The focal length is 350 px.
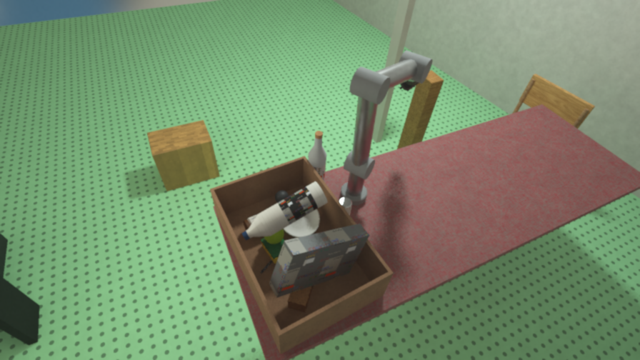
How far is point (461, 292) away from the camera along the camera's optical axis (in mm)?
2183

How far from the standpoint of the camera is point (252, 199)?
1455 mm

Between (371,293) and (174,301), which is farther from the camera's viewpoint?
(174,301)

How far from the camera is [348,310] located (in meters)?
1.144

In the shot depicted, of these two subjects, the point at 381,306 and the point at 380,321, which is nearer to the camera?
the point at 381,306

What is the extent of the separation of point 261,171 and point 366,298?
61.3 centimetres

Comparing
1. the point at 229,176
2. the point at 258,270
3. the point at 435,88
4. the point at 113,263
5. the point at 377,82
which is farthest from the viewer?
the point at 229,176

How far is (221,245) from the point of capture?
231.4 cm

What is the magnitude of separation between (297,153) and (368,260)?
6.012ft

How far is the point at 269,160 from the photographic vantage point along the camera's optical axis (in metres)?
2.871

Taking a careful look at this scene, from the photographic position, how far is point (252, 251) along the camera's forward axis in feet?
4.353

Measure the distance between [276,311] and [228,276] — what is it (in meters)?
1.091

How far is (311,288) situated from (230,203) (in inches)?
18.88

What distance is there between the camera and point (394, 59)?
98.60 inches

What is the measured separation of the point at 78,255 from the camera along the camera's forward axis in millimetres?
2209

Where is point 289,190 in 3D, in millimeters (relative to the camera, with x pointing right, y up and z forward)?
(-134, -46, 1539)

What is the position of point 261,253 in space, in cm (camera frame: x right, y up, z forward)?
(-22.0, -27.9, 132.1)
